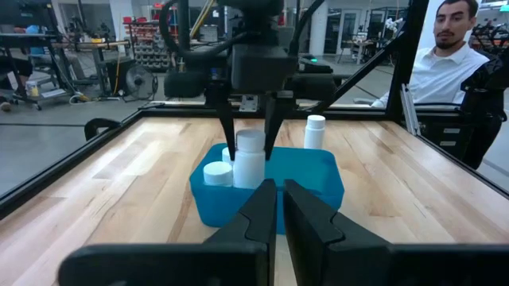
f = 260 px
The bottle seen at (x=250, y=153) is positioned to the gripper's left.
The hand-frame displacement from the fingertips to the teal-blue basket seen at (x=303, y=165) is 64 mm to the right, 117 mm down and 286 mm forward.
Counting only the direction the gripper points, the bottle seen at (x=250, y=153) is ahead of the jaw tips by 192 mm.
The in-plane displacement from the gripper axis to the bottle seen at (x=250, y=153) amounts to 19 mm to the left and 60 mm down.
